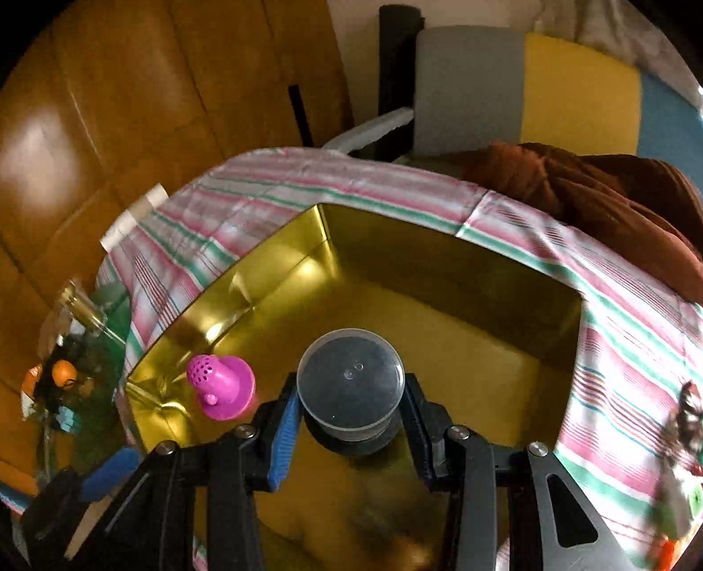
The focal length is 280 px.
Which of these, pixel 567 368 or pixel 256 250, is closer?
pixel 567 368

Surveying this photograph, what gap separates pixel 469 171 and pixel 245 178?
0.462 metres

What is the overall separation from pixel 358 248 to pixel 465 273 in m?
0.121

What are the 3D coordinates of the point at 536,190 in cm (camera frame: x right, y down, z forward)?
(26.4, -14.2, 31.0)

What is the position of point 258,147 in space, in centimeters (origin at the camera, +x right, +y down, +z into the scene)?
(-36.5, -55.5, 95.0)

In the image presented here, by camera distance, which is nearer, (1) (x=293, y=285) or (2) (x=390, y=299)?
(2) (x=390, y=299)

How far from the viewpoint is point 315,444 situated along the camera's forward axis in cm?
17.0

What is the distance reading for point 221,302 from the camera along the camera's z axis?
0.240 metres

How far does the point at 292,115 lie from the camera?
997 mm

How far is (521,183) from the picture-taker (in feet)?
1.051

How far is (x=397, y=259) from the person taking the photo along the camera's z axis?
0.272 metres

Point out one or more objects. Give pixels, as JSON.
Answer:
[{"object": "clear-lidded jar", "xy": [351, 383]}]

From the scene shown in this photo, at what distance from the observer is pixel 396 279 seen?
0.862 ft

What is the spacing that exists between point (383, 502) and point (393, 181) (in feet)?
1.341

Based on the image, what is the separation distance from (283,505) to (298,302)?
0.605ft

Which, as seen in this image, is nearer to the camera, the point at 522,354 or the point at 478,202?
the point at 522,354

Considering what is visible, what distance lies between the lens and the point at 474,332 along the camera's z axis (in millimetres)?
208

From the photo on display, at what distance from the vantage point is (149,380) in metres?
0.191
